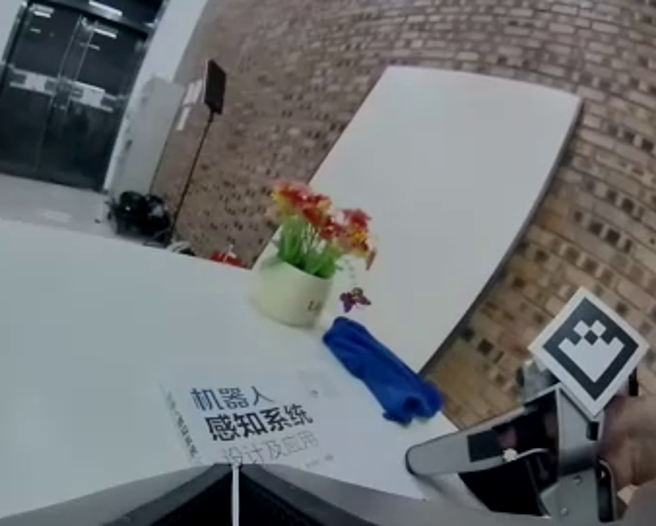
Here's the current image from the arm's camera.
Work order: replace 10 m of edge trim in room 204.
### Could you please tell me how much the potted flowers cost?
I'm sorry, but the photo can't tell me what the potted flowers cost.

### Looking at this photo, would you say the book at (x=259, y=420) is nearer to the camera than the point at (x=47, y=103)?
Yes.

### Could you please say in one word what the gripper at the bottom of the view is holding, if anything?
Nothing

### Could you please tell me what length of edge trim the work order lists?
10 m

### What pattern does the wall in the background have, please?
A brick pattern

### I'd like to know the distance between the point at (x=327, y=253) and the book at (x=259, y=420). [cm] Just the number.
26.0

